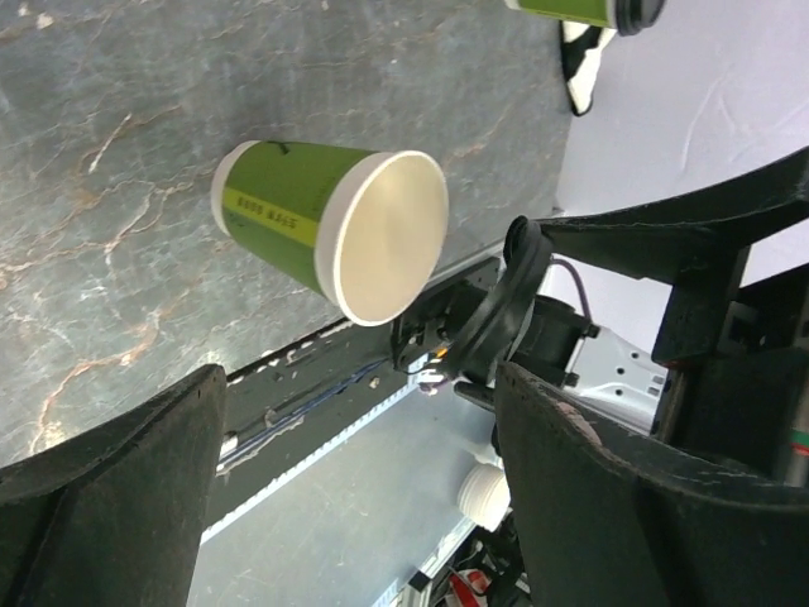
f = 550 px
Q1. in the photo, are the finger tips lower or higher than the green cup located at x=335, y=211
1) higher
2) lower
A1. 2) lower

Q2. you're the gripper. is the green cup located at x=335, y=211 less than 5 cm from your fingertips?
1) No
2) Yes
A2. 1) No

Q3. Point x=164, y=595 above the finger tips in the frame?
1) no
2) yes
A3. 1) no

